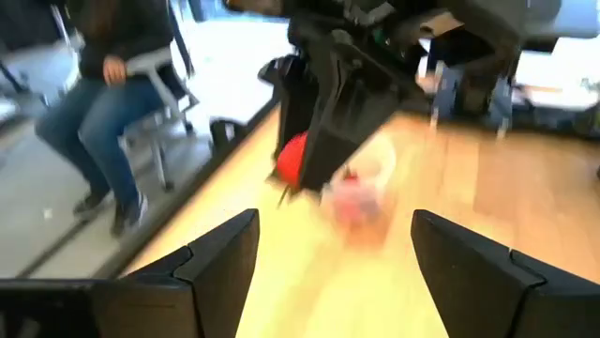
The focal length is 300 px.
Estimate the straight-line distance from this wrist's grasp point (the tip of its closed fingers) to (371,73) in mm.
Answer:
88

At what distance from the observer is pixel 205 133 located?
2035 mm

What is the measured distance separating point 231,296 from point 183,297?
2.5 centimetres

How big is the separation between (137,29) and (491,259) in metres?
1.717

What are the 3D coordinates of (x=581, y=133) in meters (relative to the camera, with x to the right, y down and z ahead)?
(0.426, -0.058, 0.458)

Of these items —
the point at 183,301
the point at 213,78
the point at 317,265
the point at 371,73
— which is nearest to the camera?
the point at 183,301

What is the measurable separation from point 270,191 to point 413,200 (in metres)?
0.208

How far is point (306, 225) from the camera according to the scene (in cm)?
40.9

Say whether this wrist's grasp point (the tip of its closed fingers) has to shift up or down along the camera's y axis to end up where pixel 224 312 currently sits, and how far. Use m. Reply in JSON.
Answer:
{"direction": "down", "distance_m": 0.019}

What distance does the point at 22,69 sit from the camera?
3.015 meters

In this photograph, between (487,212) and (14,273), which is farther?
(14,273)

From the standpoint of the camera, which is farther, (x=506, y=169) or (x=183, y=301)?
(x=506, y=169)

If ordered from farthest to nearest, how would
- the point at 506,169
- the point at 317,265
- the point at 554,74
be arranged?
the point at 554,74, the point at 506,169, the point at 317,265

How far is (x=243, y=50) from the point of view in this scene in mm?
3043

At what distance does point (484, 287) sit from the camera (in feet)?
0.235

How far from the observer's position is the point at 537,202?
0.400m

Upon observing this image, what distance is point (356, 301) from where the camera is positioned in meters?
0.331

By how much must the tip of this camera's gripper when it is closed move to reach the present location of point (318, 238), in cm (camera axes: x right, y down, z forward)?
(1.0, 6.6, 28.5)

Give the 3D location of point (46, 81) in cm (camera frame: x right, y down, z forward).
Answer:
(-237.6, -84.2, 278.3)

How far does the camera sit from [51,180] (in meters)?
1.848

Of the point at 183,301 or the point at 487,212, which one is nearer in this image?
the point at 183,301

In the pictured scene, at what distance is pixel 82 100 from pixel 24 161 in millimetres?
1133

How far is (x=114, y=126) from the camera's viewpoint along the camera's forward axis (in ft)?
4.497

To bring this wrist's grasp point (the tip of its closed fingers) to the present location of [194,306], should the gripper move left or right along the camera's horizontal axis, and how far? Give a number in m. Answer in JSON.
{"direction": "left", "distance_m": 0.034}

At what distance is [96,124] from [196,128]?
78.5 centimetres

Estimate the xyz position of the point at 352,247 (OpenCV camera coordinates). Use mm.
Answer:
(62, 94, 379)

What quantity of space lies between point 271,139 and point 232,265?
48.3cm
